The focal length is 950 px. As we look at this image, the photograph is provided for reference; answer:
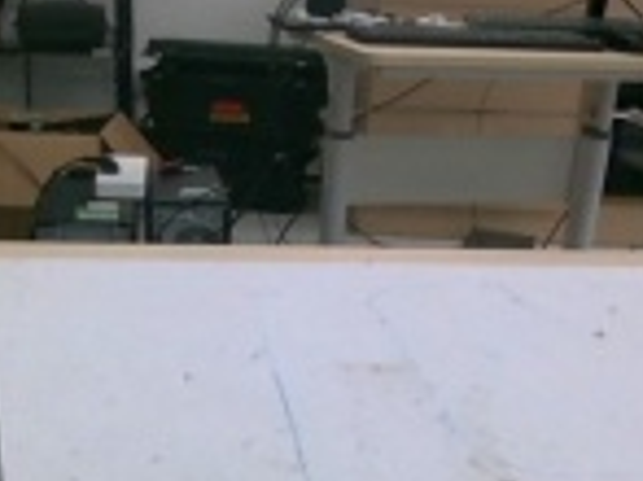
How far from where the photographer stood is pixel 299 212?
2916 mm

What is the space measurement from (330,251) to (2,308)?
205mm

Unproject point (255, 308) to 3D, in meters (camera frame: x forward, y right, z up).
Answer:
(0.426, -0.030, -0.031)

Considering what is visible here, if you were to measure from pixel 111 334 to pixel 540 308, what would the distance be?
0.639 ft

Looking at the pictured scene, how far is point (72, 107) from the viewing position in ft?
10.606

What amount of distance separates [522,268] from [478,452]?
0.198 metres

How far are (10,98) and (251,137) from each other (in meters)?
0.938

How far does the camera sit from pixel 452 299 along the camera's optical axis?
1.471ft

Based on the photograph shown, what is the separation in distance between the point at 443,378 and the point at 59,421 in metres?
0.147

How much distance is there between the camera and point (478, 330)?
1.368ft

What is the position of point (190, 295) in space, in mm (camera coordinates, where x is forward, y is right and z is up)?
(443, -62, -26)

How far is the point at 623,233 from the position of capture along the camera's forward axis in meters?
2.984

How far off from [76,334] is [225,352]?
64 mm

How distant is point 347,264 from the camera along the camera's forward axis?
19.18 inches

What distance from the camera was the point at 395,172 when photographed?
2164mm

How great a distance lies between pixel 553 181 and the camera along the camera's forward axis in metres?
2.245

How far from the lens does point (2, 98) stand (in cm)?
321.9

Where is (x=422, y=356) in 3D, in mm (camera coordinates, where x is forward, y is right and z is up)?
(389, 40, -48)

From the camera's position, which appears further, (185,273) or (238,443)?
(185,273)
